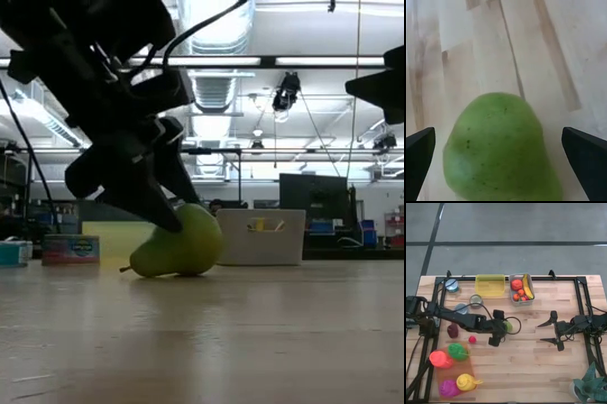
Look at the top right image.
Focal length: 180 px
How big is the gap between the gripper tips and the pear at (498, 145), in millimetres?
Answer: 8 millimetres.
